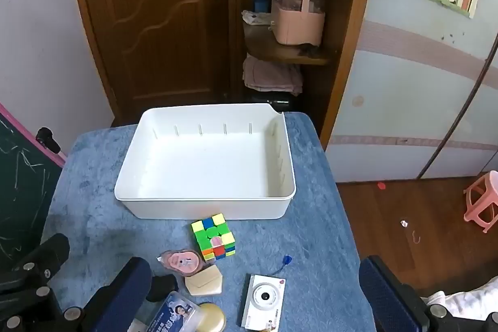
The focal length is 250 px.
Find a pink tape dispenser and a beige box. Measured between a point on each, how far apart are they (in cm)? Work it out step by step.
Pink tape dispenser: pixel (182, 261), depth ≈ 38.5 cm
Beige box: pixel (204, 281), depth ≈ 36.1 cm
Difference across the image ≈ 4.7 cm
Depth difference = 38.5 - 36.1 = 2.4 cm
Total distance = √(difference across the image² + depth difference²) = √(4.7² + 2.4²) = 5.3 cm
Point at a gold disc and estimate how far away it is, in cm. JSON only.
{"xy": [212, 320], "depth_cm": 33.2}
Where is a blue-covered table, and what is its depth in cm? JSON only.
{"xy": [321, 289], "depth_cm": 37.8}
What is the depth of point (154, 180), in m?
0.499
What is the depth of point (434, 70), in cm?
73.8
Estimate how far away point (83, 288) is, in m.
0.352
